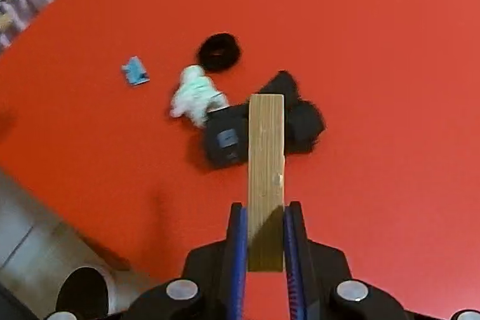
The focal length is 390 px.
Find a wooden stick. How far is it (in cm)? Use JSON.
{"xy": [266, 162], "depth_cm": 12.9}
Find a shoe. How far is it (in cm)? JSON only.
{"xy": [87, 291], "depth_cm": 63.1}
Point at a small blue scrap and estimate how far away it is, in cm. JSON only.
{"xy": [136, 73], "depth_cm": 32.3}
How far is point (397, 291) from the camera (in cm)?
21.5
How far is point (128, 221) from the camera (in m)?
0.25
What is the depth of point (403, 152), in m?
0.27
